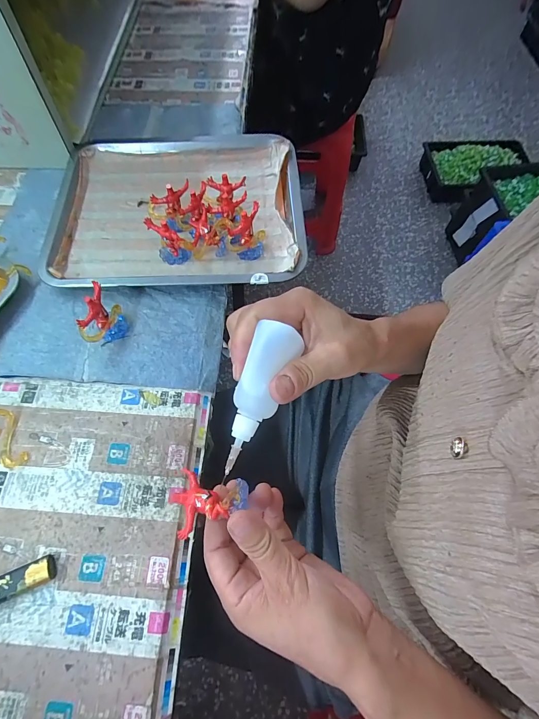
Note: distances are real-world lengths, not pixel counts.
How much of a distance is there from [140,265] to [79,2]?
2.399 ft

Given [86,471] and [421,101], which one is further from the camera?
[421,101]

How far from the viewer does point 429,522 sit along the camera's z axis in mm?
226

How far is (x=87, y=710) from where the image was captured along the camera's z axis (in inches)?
7.62

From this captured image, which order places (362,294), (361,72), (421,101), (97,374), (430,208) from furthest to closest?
(421,101) → (430,208) → (362,294) → (361,72) → (97,374)

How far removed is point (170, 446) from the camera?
0.293 metres

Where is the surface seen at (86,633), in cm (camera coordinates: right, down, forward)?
(-14.3, 21.4, 21.5)

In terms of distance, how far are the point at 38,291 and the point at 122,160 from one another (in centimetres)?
23.8

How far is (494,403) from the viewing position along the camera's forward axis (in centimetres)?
22.8

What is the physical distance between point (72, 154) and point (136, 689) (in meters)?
0.615

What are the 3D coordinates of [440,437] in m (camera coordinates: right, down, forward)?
(0.127, 0.061, 0.251)

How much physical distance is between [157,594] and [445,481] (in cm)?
23.6

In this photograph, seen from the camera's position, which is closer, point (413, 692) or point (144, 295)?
point (413, 692)

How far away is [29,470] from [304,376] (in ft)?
0.887

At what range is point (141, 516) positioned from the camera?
0.261m

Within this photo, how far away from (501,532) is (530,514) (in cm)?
2.1

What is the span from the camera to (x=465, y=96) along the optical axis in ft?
6.315

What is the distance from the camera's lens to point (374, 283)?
134.3cm

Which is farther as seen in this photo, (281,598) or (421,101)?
(421,101)

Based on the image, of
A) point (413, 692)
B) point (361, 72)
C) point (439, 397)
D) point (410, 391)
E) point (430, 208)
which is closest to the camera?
point (413, 692)

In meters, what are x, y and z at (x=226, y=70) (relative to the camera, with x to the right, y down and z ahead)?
(-0.081, -0.489, 0.600)

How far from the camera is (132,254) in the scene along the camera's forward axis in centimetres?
39.8

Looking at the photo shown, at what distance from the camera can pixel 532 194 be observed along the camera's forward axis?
49.93 inches
